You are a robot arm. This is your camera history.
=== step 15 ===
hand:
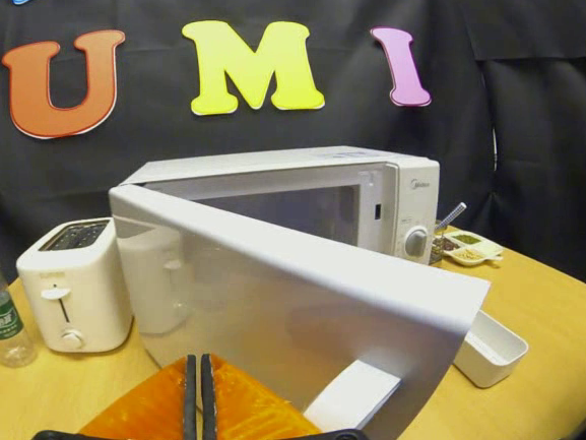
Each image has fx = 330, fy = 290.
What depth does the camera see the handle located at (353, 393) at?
0.11 m.
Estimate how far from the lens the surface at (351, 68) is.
Approximately 0.82 m.
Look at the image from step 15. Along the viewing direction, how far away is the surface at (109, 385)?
0.28 m.
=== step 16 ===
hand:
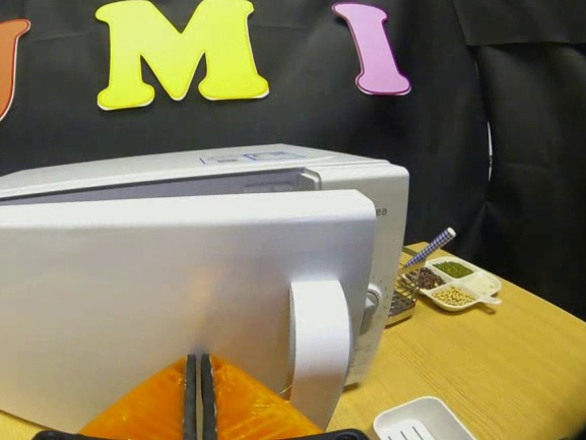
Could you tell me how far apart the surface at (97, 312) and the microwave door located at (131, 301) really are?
Close to 0.02 m.
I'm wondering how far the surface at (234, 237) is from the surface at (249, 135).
roughly 0.56 m
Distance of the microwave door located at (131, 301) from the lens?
Depth: 0.12 m.
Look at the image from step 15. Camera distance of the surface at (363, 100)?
Depth: 0.85 m.
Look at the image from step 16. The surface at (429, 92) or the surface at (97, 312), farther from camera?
The more distant is the surface at (429, 92).
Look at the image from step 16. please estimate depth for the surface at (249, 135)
The camera is 0.64 m from the surface at (249, 135).
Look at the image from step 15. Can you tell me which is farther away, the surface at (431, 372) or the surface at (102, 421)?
The surface at (431, 372) is farther.
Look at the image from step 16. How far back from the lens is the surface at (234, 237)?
Somewhere near 0.12 m.
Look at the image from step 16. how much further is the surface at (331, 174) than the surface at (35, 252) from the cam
Around 0.08 m deeper.
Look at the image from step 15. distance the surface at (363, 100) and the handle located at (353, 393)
It comes to 0.88 m.
